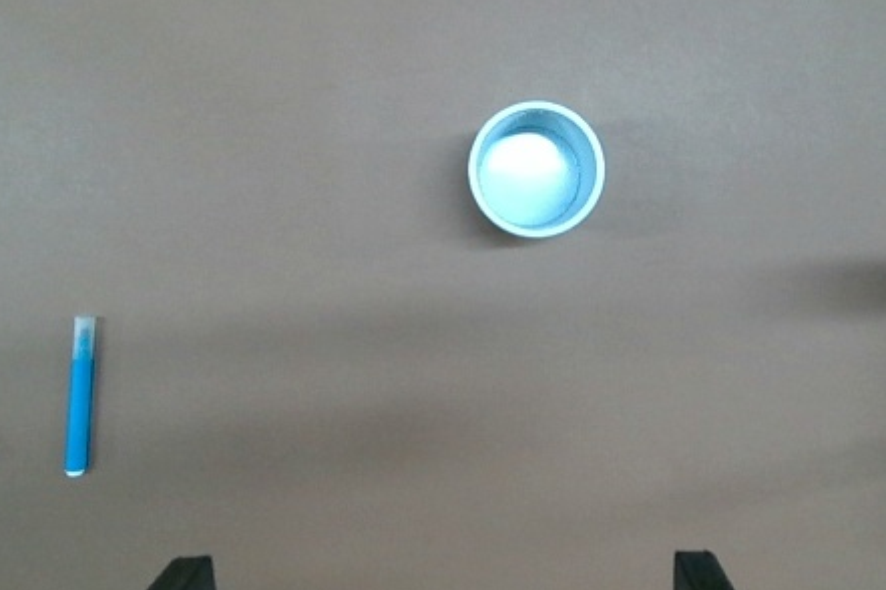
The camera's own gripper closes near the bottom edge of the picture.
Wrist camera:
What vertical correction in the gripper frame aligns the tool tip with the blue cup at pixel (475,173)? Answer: up 9.1 cm
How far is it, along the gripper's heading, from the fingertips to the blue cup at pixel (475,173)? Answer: 36.7 cm
